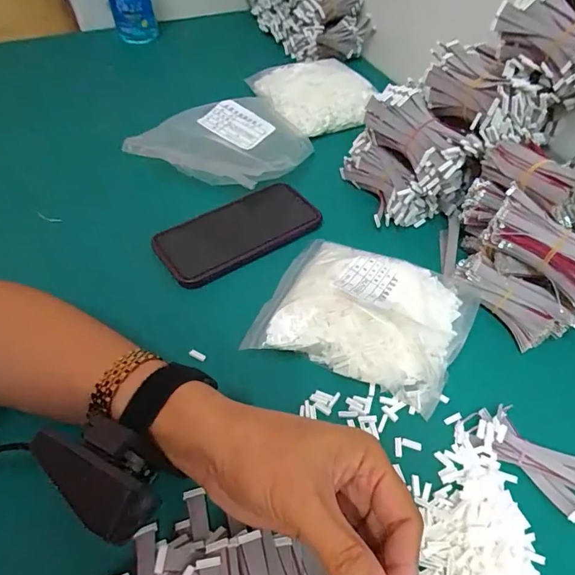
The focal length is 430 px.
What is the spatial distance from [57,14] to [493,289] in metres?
0.89

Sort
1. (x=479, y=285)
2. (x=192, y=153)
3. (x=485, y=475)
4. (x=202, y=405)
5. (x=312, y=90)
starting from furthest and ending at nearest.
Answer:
(x=312, y=90)
(x=192, y=153)
(x=479, y=285)
(x=485, y=475)
(x=202, y=405)

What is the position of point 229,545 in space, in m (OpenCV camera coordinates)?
(-0.032, 0.147, 0.239)

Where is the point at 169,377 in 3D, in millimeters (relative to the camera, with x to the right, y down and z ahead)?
(-67, 53, 251)

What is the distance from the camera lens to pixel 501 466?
287 millimetres

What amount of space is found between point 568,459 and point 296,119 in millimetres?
475

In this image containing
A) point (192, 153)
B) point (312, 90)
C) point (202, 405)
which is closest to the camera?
point (202, 405)

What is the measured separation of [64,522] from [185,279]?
0.20m

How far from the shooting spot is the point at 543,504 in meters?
0.27

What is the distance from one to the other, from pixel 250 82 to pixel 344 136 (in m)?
0.17

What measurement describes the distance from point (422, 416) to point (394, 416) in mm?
22

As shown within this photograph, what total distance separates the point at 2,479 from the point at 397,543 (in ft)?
0.88

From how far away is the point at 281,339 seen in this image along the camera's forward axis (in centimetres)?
32.7

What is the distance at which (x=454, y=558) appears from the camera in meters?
0.25

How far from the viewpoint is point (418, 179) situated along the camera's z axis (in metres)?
0.41

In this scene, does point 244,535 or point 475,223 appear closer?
point 244,535

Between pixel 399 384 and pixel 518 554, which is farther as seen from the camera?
pixel 399 384

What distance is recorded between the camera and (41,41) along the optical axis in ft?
2.53

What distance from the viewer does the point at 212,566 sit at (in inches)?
9.04

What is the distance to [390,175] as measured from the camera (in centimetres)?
45.7

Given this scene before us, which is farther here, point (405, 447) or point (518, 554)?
point (405, 447)

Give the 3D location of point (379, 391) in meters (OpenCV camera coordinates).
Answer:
(0.072, 0.081, 0.324)

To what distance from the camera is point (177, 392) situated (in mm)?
235
